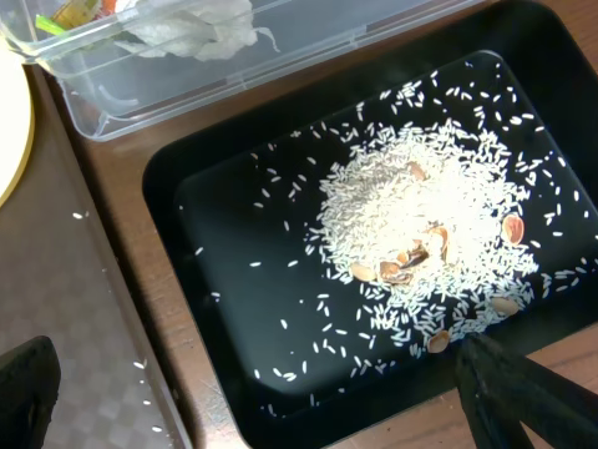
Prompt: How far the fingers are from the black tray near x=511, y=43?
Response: 11.4 inches

